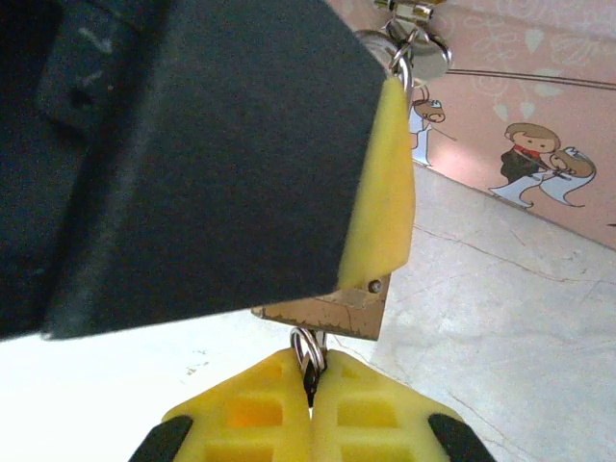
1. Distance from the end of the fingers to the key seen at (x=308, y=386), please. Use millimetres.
18 millimetres
